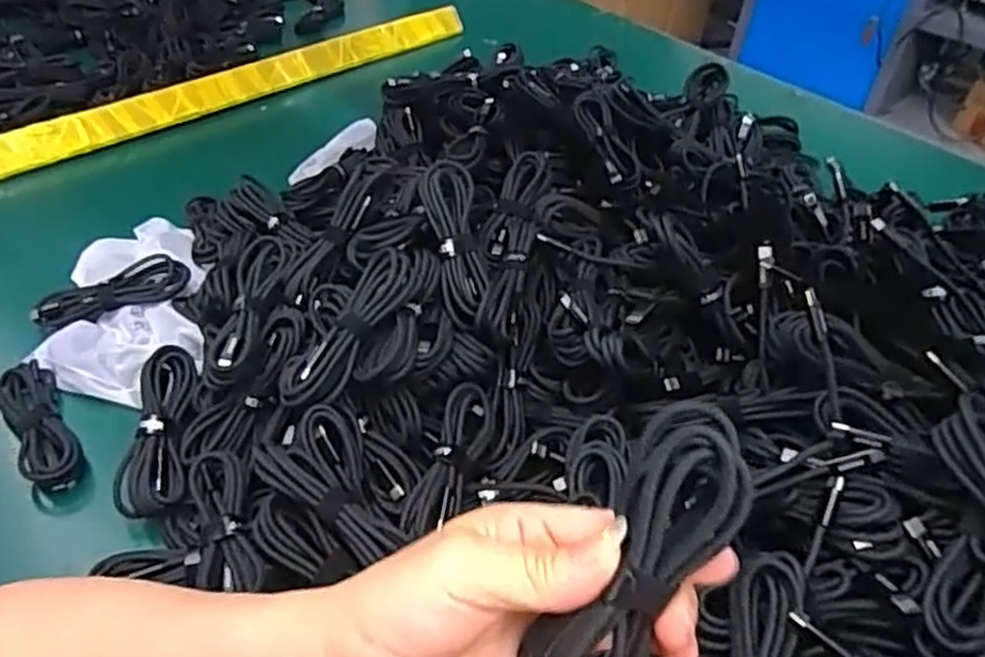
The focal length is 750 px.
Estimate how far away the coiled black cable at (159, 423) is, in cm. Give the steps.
Endpoints: (167, 346), (145, 519)
Physical span ≈ 11.1 cm
Span in pixels = √((167 − 145)² + (519 − 346)²) = 174 px
Distance from the camera = focal length × physical span ÷ span in pixels = 750 × 11.1 ÷ 174 = 47.8 cm
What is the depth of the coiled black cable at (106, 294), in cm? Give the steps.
Endpoints: (33, 309), (190, 270)
Physical span ≈ 12.3 cm
Span in pixels = √((190 − 33)² + (309 − 270)²) = 162 px
Distance from the camera = focal length × physical span ÷ span in pixels = 750 × 12.3 ÷ 162 = 56.9 cm
